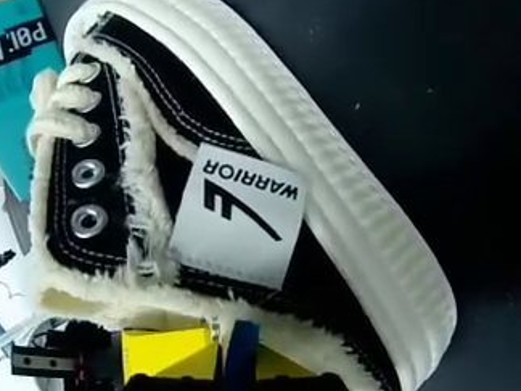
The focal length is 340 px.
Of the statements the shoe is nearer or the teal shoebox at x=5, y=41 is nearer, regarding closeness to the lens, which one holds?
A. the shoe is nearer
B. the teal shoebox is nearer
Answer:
A
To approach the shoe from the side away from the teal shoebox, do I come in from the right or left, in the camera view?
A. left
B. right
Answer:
B
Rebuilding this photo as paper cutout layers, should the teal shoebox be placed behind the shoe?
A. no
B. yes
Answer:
B
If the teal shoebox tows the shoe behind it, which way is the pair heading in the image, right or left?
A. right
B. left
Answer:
B
